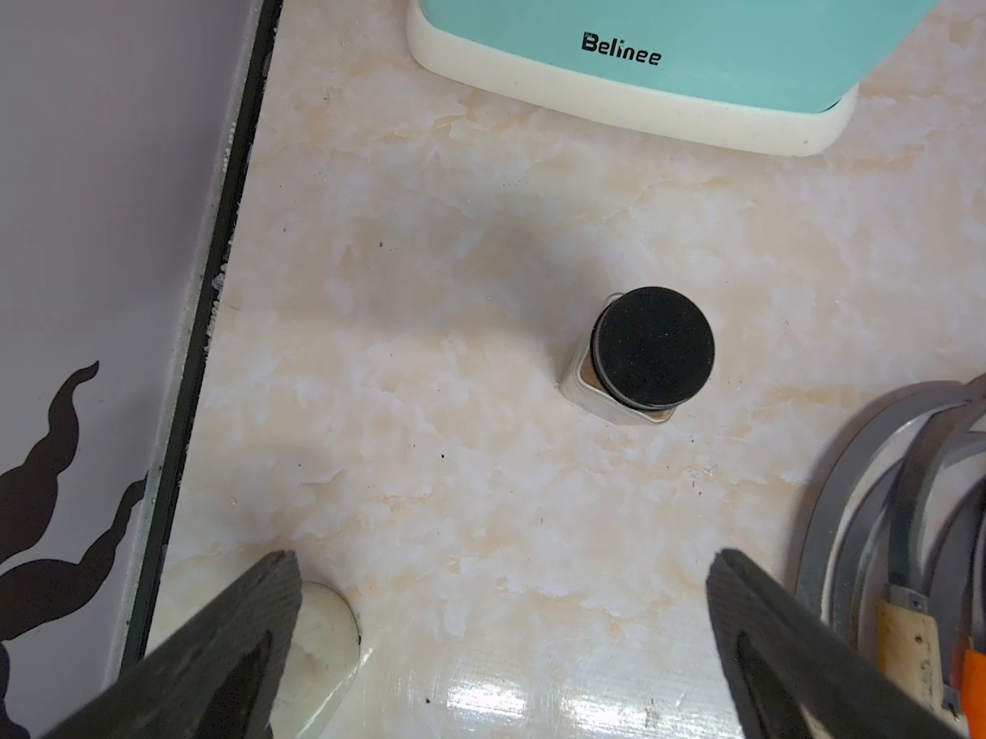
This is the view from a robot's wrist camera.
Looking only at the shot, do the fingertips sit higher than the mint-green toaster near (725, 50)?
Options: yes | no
no
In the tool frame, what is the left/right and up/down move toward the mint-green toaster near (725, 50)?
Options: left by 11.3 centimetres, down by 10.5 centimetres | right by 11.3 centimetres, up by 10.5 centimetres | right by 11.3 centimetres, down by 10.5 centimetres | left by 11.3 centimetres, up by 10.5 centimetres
right by 11.3 centimetres, up by 10.5 centimetres
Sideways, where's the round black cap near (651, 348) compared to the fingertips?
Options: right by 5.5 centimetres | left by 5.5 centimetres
right by 5.5 centimetres
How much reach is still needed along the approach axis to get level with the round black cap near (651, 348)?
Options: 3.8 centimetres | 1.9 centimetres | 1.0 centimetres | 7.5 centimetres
7.5 centimetres
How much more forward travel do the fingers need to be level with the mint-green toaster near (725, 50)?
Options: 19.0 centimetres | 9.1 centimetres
19.0 centimetres
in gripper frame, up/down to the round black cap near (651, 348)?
Up by 1.2 centimetres
